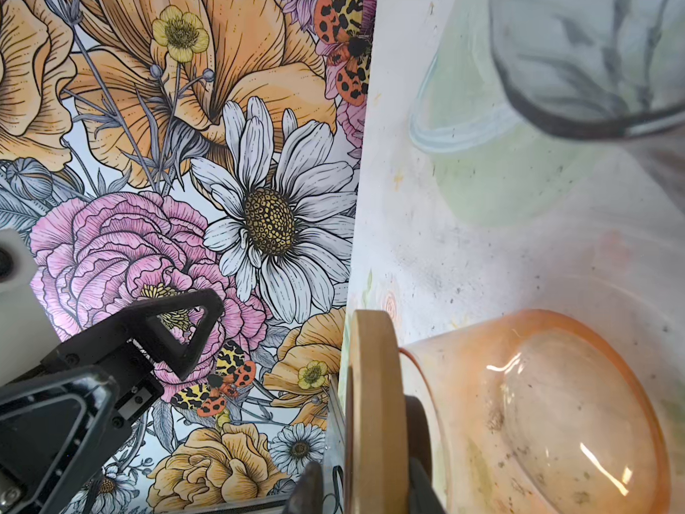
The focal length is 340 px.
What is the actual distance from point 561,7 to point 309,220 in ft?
1.448

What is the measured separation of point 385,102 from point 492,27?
0.653 ft

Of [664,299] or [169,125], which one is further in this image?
[169,125]

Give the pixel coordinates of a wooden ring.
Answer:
(370, 410)

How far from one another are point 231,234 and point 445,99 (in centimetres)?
39.0

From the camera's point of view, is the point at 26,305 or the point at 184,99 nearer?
the point at 26,305

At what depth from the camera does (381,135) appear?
16.82 inches

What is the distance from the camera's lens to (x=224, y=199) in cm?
54.2

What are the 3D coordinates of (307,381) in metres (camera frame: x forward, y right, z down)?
(0.653, -0.067, 0.232)

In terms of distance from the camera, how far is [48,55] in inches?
18.09

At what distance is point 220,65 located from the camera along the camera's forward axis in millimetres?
501

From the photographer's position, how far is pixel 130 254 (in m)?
0.532

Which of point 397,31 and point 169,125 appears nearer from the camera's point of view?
point 397,31

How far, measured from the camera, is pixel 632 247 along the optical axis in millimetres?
130

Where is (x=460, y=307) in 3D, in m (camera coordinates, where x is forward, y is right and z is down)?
(0.243, 0.088, 0.036)

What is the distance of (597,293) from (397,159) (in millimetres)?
264

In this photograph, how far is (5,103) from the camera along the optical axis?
0.461m

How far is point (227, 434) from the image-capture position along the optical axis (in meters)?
0.642
